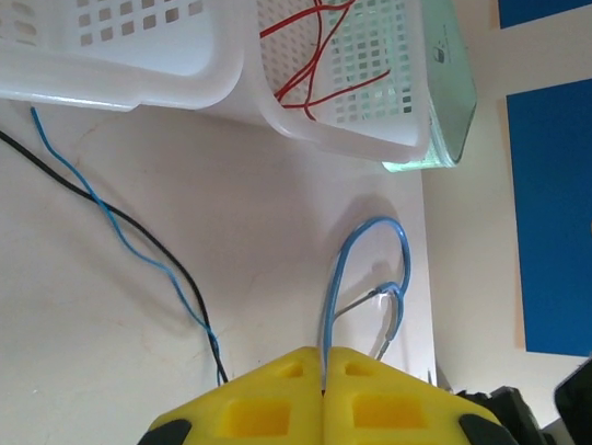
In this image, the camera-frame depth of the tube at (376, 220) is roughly 53.1cm.
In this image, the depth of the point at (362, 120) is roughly 43.7cm.
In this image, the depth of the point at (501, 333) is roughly 69.3cm.
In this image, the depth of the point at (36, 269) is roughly 22.6cm.
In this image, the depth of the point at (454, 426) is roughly 6.2cm.
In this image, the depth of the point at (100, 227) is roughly 25.4cm.
